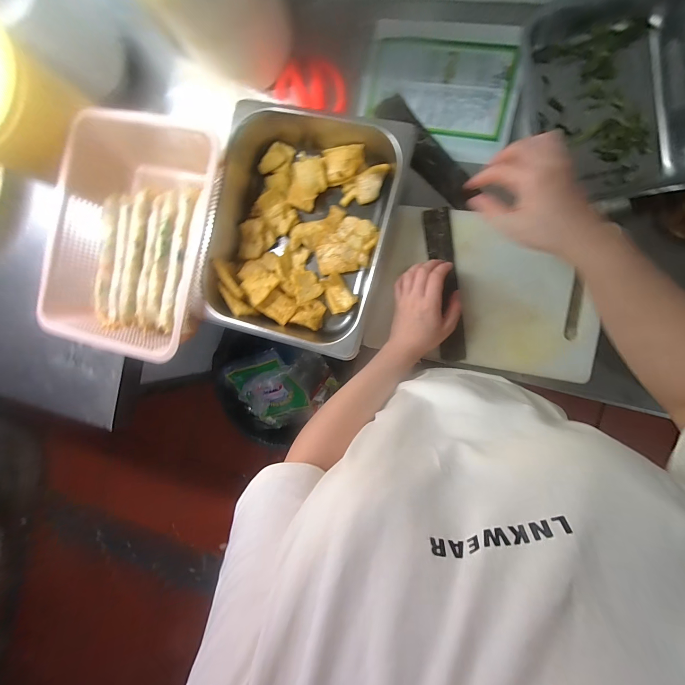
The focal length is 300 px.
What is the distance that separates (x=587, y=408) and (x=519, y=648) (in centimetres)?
38.7

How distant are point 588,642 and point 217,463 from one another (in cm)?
187.8

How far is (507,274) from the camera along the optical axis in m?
0.419

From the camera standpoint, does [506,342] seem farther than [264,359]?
No

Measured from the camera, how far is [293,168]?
1.529ft

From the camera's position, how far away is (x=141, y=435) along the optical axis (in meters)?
1.506

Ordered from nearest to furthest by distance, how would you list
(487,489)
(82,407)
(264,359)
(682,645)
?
(682,645)
(487,489)
(82,407)
(264,359)

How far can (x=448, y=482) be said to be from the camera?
21.5cm

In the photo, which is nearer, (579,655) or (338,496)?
(579,655)

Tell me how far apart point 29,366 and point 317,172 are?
700 millimetres

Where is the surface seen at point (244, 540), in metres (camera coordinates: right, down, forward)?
(-0.086, 0.174, 0.267)

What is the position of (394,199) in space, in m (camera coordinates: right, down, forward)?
(0.070, -0.191, 0.404)

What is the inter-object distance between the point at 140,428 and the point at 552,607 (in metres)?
1.776

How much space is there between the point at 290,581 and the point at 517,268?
435 millimetres

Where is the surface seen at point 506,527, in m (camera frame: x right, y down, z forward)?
(0.095, 0.107, 0.175)

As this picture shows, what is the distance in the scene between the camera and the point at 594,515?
0.530 feet

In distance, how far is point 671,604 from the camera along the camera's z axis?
0.134m

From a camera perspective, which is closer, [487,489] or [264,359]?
[487,489]

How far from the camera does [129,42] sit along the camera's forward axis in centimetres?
54.1

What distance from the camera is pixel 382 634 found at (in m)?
0.151

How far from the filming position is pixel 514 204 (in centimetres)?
29.4

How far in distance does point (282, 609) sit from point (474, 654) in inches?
3.93

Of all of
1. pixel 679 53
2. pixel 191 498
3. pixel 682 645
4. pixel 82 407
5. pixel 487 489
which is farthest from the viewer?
pixel 191 498
